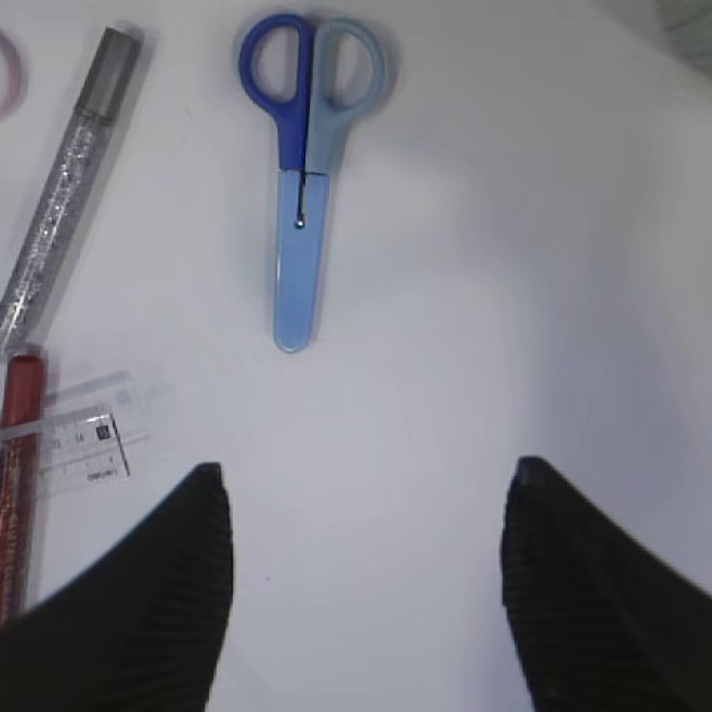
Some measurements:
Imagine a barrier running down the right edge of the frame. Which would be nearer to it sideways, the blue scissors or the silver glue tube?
The blue scissors
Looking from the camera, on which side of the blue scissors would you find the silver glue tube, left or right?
Left
